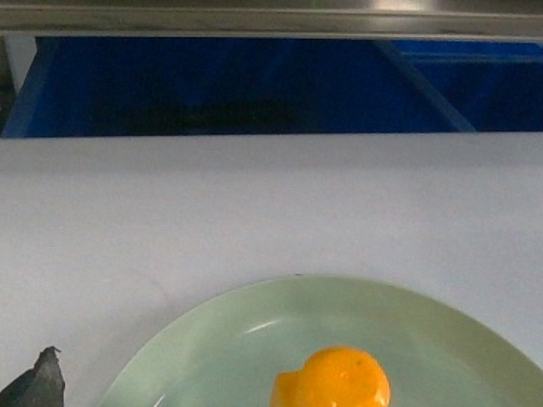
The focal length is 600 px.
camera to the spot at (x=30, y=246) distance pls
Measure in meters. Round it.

0.27 m

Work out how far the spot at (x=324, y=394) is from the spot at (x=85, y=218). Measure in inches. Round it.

7 in

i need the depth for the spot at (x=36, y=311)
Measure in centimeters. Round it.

24 cm

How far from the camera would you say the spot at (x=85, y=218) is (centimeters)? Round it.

29 cm

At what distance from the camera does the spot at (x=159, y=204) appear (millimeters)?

301 mm

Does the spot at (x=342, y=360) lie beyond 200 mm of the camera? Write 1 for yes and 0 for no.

0

